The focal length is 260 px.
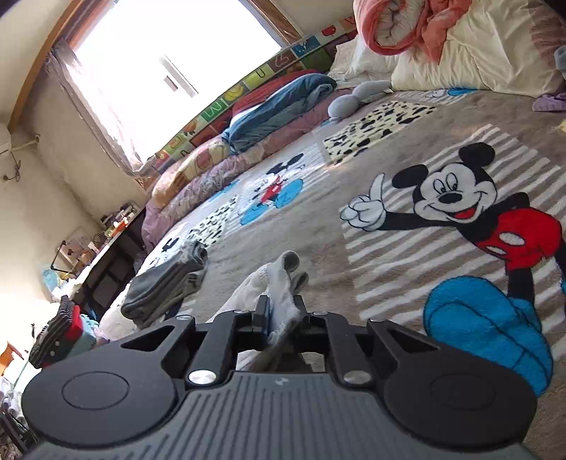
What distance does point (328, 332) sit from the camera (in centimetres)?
8.2

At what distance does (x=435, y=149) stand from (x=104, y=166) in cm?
218.9

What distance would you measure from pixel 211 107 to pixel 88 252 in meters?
1.421

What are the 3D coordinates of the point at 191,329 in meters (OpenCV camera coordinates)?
(-0.030, 0.031, 0.082)

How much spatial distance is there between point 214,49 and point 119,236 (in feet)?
4.628

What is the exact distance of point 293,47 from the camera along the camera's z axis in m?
1.233

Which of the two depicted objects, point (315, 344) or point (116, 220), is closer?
point (315, 344)

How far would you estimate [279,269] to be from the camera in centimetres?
15.3

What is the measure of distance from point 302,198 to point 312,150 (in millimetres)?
313

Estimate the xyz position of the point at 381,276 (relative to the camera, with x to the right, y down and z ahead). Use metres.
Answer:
(0.102, 0.038, 0.247)

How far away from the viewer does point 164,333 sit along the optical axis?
0.253 ft

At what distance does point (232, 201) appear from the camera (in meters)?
0.883

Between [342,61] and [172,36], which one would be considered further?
[172,36]

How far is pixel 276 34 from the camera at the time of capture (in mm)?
1290

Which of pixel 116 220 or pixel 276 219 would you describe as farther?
pixel 116 220

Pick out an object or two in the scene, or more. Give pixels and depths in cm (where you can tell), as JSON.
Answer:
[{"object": "grey-white sock", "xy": [279, 283], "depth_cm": 14.3}, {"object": "cluttered desk", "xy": [106, 241]}, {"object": "grey soft toy", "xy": [354, 97], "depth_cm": 79.7}]

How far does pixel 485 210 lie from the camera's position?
0.210m

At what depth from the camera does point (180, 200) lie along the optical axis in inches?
51.54
